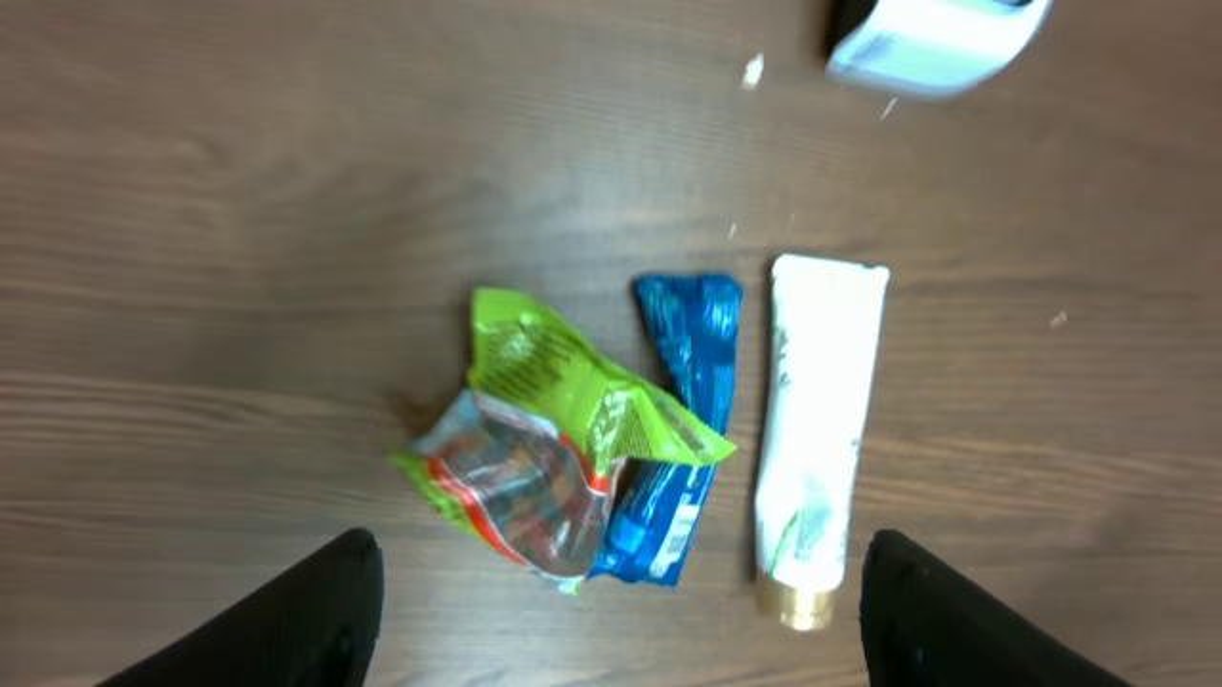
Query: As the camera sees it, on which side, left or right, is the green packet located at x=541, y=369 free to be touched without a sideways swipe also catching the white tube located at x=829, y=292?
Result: left
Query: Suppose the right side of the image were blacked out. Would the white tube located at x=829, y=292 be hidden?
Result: yes
